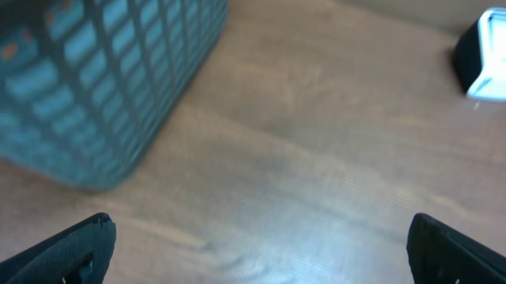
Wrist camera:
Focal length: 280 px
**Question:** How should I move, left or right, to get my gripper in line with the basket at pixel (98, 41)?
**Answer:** left

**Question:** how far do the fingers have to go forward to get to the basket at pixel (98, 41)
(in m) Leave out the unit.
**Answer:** 0.127

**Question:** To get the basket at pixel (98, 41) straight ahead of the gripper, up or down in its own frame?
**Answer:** up

